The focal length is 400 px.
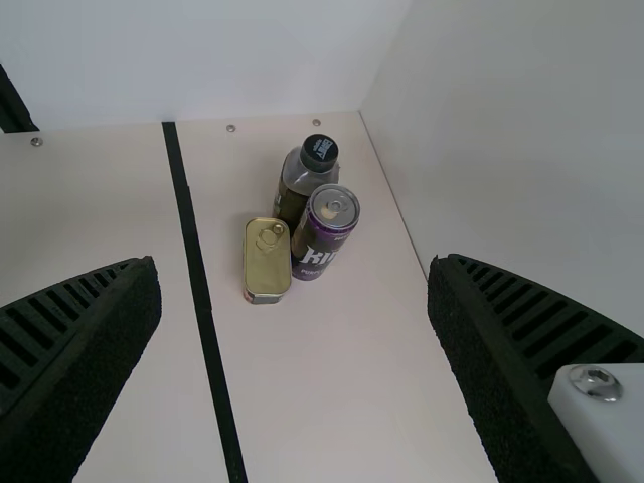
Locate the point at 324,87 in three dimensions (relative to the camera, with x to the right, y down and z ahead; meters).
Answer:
(0.003, -0.239, 0.614)

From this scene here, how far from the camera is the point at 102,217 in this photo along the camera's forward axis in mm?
497

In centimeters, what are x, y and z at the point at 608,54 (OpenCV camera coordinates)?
(22.5, -14.7, 30.9)

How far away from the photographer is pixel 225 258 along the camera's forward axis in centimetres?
51.6

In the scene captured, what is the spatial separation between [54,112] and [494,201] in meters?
0.559

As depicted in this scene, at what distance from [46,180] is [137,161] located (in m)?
0.111

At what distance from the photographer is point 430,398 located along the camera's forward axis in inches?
19.80

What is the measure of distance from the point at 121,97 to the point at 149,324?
512 mm

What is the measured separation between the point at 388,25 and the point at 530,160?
0.939 ft

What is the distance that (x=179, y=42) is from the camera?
472 millimetres

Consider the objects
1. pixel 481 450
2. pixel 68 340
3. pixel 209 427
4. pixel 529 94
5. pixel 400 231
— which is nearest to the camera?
pixel 68 340

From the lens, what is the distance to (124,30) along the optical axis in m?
0.437

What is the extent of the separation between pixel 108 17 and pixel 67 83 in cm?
10.8

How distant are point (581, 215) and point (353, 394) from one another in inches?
12.39

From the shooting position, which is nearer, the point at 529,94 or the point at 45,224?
the point at 529,94

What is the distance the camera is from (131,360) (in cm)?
9.6

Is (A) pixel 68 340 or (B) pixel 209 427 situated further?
(B) pixel 209 427

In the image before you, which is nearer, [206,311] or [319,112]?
[206,311]

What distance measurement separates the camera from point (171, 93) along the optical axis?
1.764 ft

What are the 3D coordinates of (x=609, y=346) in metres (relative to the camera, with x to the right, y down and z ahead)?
(0.053, 0.019, 0.072)

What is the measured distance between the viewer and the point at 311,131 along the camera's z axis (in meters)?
0.643

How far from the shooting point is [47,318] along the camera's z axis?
83mm

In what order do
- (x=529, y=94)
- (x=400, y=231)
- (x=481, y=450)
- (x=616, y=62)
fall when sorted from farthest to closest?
(x=400, y=231) → (x=481, y=450) → (x=529, y=94) → (x=616, y=62)
